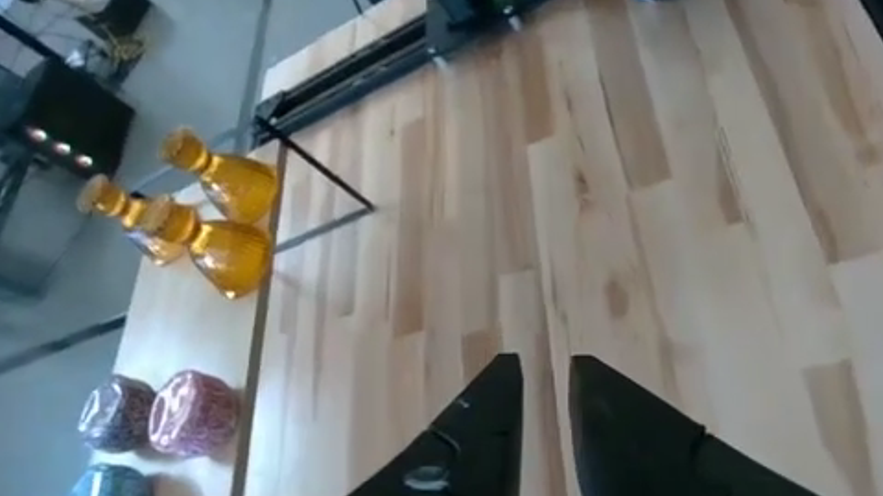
The breadth of the pink holder at [198, 404] is about 6.1 centimeters.
